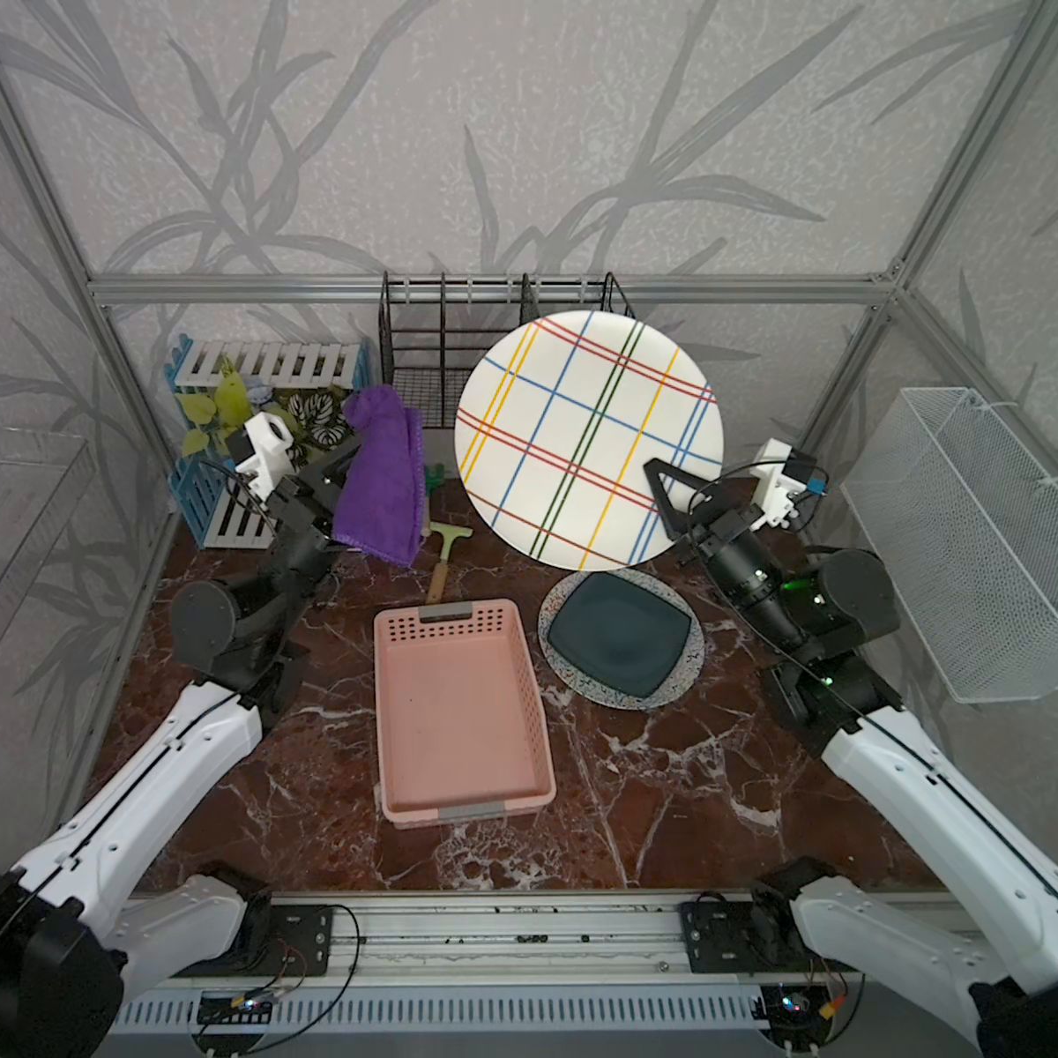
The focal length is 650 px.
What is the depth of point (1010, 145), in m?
0.788
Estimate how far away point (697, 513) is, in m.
0.580
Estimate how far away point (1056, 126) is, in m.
0.730
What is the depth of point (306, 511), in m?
0.500
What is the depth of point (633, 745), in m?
0.903
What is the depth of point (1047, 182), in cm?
74.6
